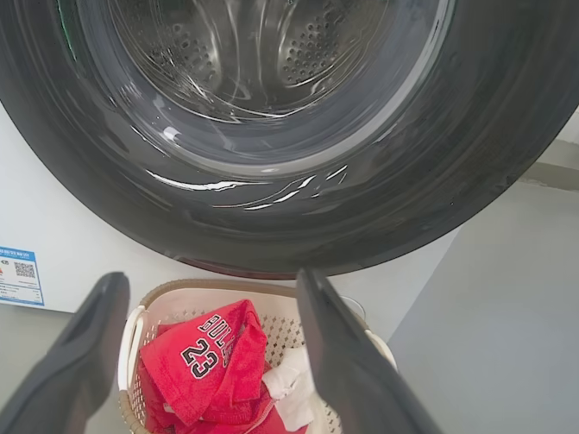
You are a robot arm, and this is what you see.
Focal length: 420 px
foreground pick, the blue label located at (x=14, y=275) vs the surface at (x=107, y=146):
the surface at (x=107, y=146)
